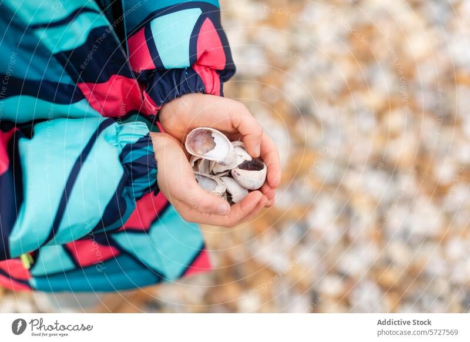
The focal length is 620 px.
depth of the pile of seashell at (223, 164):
47.8 cm
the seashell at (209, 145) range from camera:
48.2 cm
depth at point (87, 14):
44.4 cm
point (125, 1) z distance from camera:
46.7 cm
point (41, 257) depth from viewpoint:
50.2 cm
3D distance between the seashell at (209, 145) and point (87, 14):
13.1 cm
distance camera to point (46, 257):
50.3 cm
